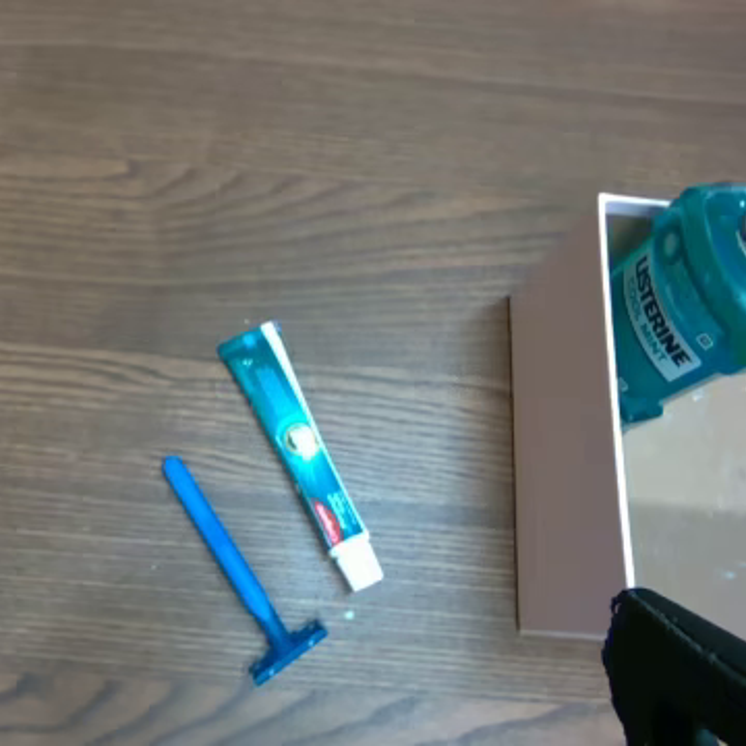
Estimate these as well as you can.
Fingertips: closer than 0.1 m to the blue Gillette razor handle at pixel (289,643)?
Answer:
No
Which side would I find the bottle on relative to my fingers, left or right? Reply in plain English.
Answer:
The answer is right.
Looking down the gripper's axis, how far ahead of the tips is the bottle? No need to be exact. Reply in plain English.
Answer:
0.17 m more.
